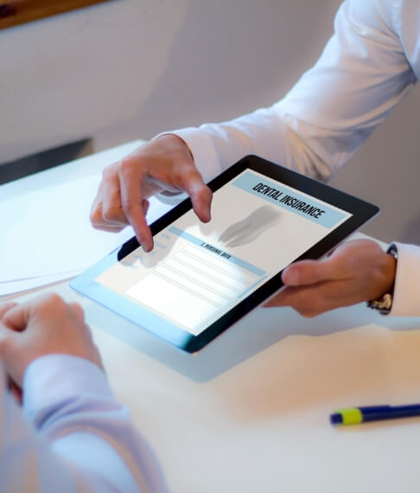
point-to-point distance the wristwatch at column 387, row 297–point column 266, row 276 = 5.6 inches
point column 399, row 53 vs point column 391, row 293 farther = point column 399, row 53
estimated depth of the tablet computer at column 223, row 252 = 39.2 inches
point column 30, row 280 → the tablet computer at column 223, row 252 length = 8.6 inches
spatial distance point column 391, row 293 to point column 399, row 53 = 15.0 inches
